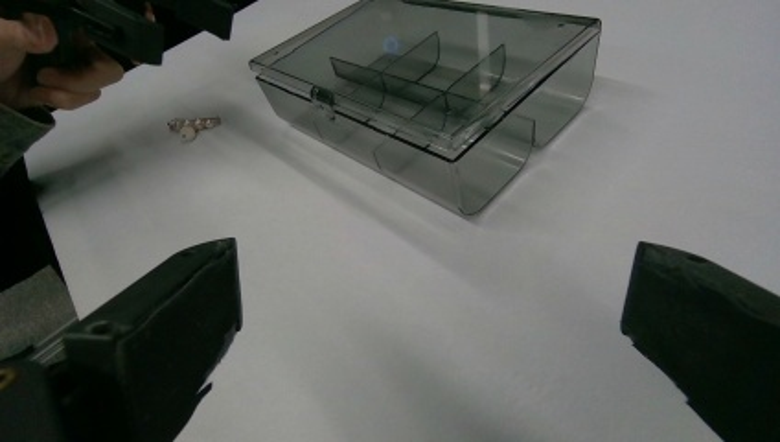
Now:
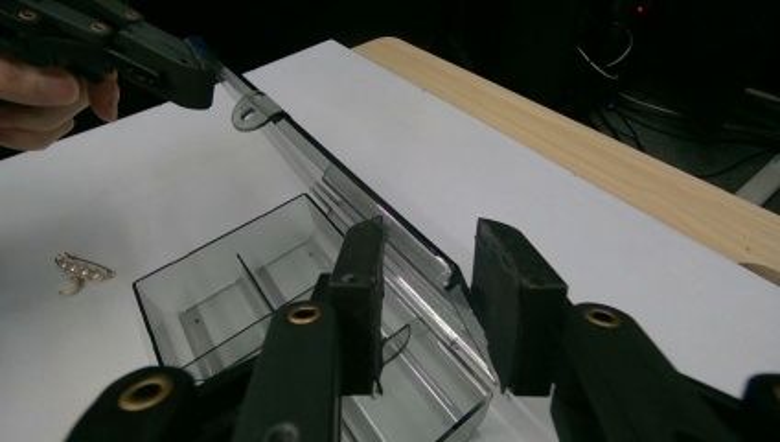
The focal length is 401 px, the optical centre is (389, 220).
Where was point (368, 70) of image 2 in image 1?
out of view
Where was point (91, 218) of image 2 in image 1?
[183, 99]
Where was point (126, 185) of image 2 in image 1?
[203, 74]
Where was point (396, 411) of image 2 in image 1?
hidden
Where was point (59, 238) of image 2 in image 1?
[162, 117]
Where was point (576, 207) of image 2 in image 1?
out of view
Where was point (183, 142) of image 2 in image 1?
[240, 39]
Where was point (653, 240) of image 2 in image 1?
out of view
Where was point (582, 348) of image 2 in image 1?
on the gripper
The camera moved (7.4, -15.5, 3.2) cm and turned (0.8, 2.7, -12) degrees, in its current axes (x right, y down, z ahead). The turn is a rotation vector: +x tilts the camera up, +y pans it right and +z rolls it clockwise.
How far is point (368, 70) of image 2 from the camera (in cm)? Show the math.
Same point in image 1: out of view, so can't triangulate
Depth by eye ≈ 50.4 cm
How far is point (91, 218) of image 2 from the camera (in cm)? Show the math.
Same point in image 1: (183, 99)
Lens distortion: small
Corrected for the turn = (183, 99) rotated by (-0.8, -2.7, 12) degrees = (190, 59)
Parallax in y = 59 - 218 = -159 px
Pixels from centre = 59 - 220 = -161 px
Depth = (focal length × move down - pixels from centre × move ahead) / parallax = (401 × (-15.5) - (-161) × 3.2) / (-159) = (-6215.5 - (-515.2)) / (-159) = -5700.3 / (-159) = 35.9 cm
